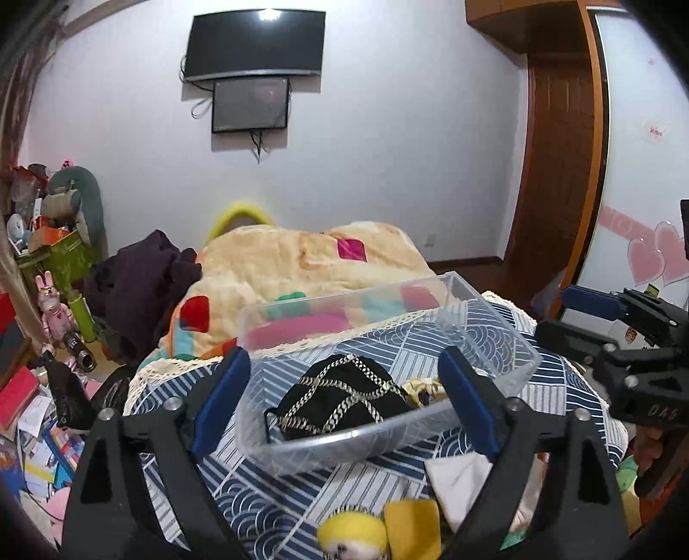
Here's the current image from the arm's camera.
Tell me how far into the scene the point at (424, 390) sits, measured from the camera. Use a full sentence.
The distance from the camera to the point at (424, 390) is 21.6 cm.
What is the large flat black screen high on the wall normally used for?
Watching shows or videos
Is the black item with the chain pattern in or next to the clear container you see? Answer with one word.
In
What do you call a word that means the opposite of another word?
An antonym
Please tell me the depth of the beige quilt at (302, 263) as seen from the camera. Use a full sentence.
The estimated depth of the beige quilt at (302, 263) from the camera is 69.2 cm.
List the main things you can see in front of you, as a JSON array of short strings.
["clear plastic bin", "black cloth item with chain pattern", "patterned blue and white tablecloth", "beige blanket with colored patches", "wall-mounted screens", "pink rabbit toy", "dark clothing pile", "yellow and white round toy", "yellow block-shaped item", "white cloth", "wooden door", "pink heart decorations"]
